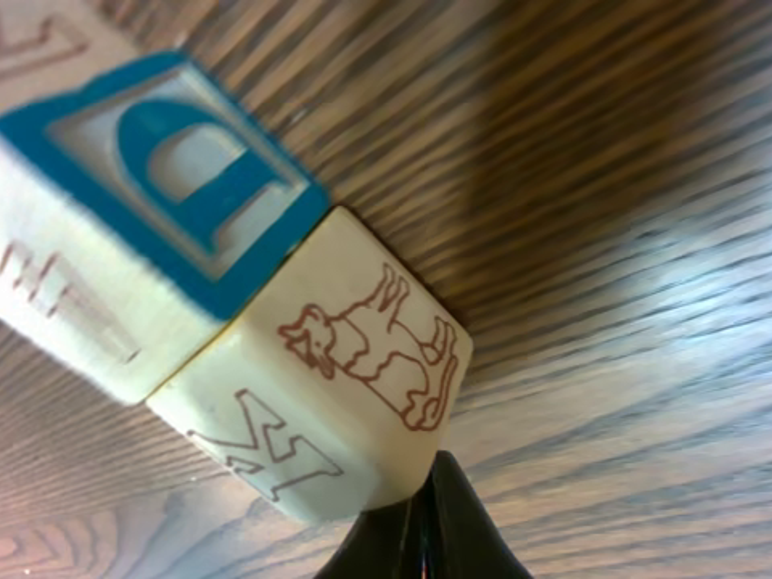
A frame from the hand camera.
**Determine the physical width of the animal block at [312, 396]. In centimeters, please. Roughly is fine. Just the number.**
4

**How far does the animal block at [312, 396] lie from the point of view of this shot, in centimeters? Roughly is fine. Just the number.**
6

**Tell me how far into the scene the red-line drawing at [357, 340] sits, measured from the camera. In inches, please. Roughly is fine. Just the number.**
3

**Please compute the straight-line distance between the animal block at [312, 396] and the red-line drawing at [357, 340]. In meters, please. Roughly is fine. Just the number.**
0.01

